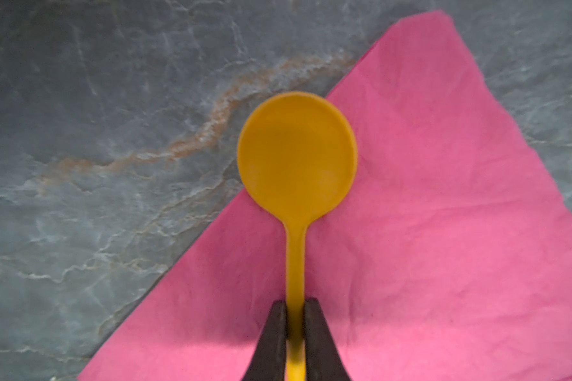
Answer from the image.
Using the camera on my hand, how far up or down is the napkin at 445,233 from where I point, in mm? 30 mm up
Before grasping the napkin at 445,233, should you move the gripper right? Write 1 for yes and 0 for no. 1
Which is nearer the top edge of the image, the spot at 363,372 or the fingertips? the fingertips
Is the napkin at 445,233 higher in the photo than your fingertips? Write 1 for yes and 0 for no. 1
